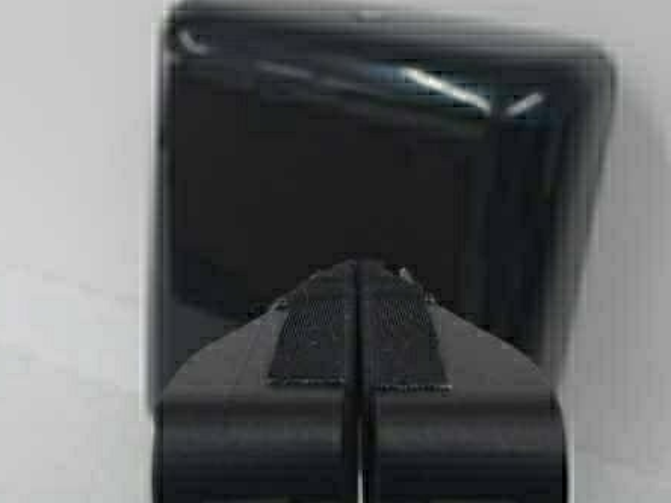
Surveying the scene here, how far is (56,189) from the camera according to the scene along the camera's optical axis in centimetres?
98.9

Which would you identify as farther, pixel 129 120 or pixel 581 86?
pixel 129 120

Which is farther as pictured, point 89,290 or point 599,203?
point 89,290

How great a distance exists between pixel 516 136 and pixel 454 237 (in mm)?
72

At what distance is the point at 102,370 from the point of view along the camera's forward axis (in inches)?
40.53

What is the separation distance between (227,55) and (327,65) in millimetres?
75

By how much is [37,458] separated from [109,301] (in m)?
0.175

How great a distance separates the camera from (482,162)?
0.588m

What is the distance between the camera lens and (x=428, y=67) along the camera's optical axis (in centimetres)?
60.5

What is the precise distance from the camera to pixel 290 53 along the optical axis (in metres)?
0.642

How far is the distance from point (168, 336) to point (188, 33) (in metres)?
0.218

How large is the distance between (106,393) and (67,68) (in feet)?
1.047

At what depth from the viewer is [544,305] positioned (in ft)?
2.098

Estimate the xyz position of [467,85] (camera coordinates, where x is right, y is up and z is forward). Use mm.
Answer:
(78, 99, 593)

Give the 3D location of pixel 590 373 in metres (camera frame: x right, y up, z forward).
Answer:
(0.198, -0.095, 0.773)

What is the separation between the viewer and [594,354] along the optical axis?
76.7cm

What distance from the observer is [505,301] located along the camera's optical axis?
61.8 cm

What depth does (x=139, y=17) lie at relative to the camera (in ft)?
2.889

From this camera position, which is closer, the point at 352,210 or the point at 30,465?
the point at 352,210

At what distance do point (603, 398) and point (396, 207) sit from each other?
0.889 feet

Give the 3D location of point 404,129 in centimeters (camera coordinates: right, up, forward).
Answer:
(4.1, 7.4, 60.5)
